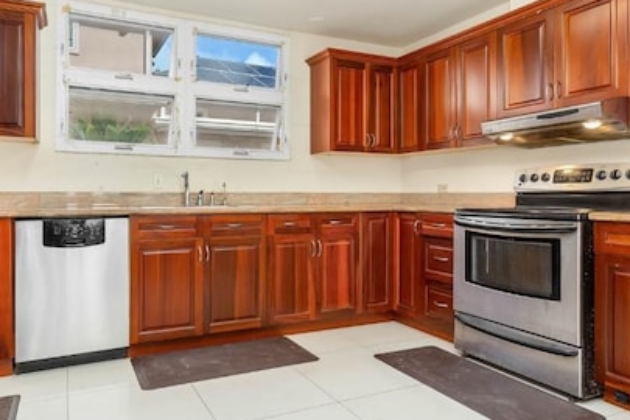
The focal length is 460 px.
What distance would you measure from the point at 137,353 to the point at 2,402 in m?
0.85

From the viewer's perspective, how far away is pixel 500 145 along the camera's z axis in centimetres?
372

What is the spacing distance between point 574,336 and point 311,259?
1733 millimetres

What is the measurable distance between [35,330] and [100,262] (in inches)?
21.3

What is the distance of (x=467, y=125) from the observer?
3.76 meters

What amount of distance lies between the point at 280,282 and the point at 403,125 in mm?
1953

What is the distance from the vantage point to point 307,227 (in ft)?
11.8

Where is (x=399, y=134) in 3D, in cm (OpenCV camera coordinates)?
(77, -72, 443)

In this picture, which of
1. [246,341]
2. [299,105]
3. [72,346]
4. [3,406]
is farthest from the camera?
[299,105]

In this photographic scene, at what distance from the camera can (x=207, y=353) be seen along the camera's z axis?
3082 mm

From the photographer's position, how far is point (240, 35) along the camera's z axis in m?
3.99

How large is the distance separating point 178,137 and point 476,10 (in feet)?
8.93

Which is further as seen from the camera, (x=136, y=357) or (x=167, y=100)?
(x=167, y=100)

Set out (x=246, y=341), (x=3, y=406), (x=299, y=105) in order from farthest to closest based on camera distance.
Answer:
(x=299, y=105)
(x=246, y=341)
(x=3, y=406)

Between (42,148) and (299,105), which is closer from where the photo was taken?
(42,148)

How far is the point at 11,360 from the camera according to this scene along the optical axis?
258cm

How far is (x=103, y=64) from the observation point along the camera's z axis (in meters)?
3.43

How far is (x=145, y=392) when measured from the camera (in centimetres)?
245

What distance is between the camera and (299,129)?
430cm

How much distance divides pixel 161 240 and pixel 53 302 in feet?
2.44

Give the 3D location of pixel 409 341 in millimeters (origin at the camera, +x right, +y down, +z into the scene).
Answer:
(679, 965, 3546)

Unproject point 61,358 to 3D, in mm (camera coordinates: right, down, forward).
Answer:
(-1572, 918, 2708)

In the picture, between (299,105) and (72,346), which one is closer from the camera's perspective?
(72,346)
